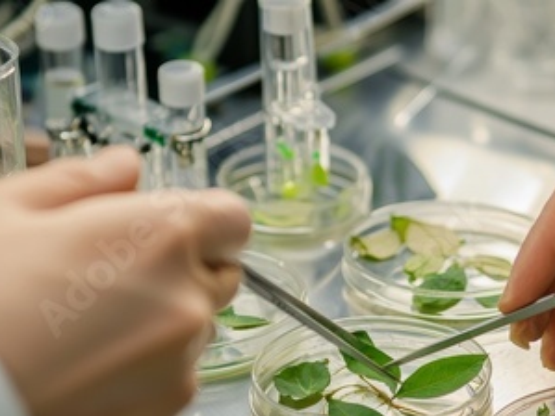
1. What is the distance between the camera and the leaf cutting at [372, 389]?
Approx. 848 mm.
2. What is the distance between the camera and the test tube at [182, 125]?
Approx. 947 mm.
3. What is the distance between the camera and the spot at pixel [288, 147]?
Approx. 980 mm.
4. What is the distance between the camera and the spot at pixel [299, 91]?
Approx. 986 mm.
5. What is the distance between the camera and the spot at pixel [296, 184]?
Approx. 982 mm.
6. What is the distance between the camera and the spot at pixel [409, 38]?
Approx. 1150 mm.
